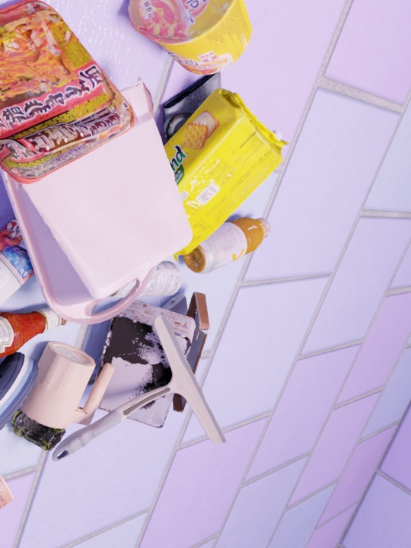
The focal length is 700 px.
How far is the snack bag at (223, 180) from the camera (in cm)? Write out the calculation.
Edge pixels: (286, 141), (176, 254)
Physical size ~ 22.8 cm
Size in the image = sqrt((286 - 176)**2 + (254 - 141)**2) = 158 px
Depth = focal length * physical size / size in the image = 700 * 22.8 / 158 = 101.0 cm
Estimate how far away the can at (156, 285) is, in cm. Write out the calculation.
Edge pixels: (116, 298), (173, 262)
Physical size ~ 10.5 cm
Size in the image = sqrt((173 - 116)**2 + (298 - 262)**2) = 67 px
Depth = focal length * physical size / size in the image = 700 * 10.5 / 67 = 109.7 cm
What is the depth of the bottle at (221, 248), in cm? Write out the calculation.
Edge pixels: (185, 265), (268, 221)
Physical size ~ 16.2 cm
Size in the image = sqrt((268 - 185)**2 + (265 - 221)**2) = 94 px
Depth = focal length * physical size / size in the image = 700 * 16.2 / 94 = 120.6 cm
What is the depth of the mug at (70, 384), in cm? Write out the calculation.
Edge pixels: (81, 350), (46, 426)
Physical size ~ 12.7 cm
Size in the image = sqrt((81 - 46)**2 + (426 - 350)**2) = 84 px
Depth = focal length * physical size / size in the image = 700 * 12.7 / 84 = 105.8 cm
